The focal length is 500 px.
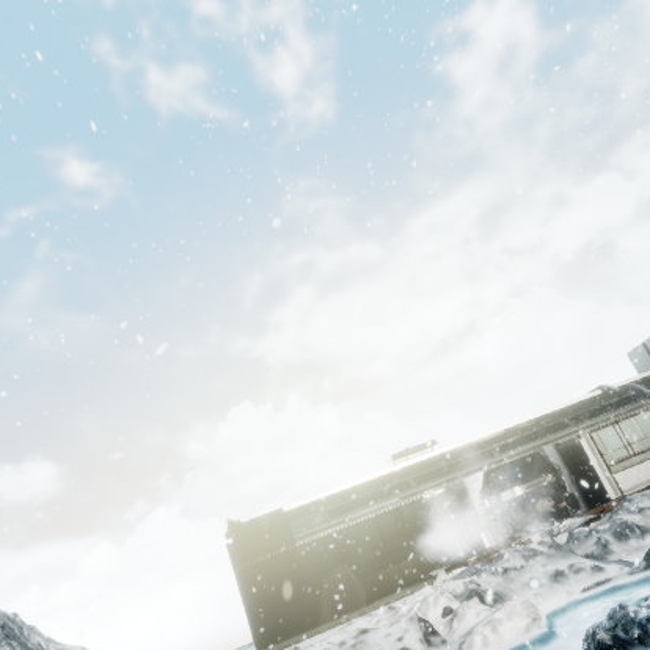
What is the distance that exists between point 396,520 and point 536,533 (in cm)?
510

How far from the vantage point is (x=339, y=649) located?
421 inches

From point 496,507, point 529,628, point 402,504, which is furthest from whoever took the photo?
point 496,507

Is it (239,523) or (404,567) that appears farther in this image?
(239,523)

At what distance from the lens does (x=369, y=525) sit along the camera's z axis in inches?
673

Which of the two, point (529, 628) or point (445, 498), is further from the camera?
point (445, 498)

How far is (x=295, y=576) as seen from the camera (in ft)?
53.5

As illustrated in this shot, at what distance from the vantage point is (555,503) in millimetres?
24874

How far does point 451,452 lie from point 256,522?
28.9 feet

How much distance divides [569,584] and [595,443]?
29.2 ft

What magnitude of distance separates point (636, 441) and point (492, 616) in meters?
12.3

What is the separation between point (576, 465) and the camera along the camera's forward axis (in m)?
18.3

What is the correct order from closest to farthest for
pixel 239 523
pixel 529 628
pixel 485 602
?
pixel 529 628, pixel 485 602, pixel 239 523

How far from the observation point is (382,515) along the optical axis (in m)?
17.3

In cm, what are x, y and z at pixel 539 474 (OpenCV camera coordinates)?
(1197, 859, 2639)

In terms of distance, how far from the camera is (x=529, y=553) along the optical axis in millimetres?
13032

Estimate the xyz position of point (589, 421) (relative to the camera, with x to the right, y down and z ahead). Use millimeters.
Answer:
(10916, 4160, 19676)

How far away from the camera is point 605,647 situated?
5.73 metres

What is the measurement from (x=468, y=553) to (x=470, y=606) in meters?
6.39

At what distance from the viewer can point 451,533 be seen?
17.2 metres

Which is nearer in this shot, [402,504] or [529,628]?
[529,628]

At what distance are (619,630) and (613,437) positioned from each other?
1485 cm

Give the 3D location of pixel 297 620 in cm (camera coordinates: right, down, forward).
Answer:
(-90, 1002, 1563)
